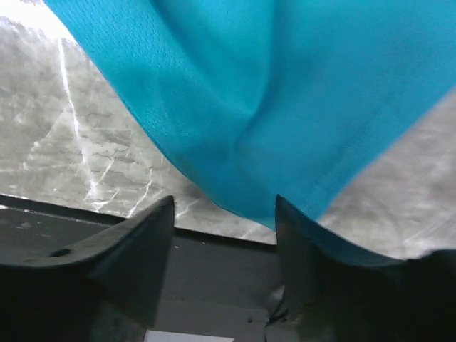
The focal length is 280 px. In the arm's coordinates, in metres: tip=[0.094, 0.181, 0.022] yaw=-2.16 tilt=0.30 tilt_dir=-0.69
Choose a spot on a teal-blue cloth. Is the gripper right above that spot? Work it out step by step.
Teal-blue cloth: at (268, 97)
Where the gripper would land: (223, 192)
Offset right in the image ~ 0.023 m
Offset up in the image ~ 0.052 m
Image right, in the arm's axes = (cos(yaw), sin(yaw)) = (cos(-2.16), sin(-2.16)) = (-0.556, -0.831)
Image up, in the arm's axes = (-sin(yaw), cos(yaw)) = (0.831, -0.556)
Move = offset right * image right + offset up * image up = 0.023 * (-0.556, -0.831) + 0.052 * (0.831, -0.556) = (0.030, -0.048) m
New position = tip + move = (0.094, 0.181) + (0.030, -0.048) = (0.124, 0.133) m
Length of the move = sqrt(0.030**2 + (-0.048)**2) = 0.057 m
Lined up (within 0.02 m)? 0.057 >= 0.02, so no
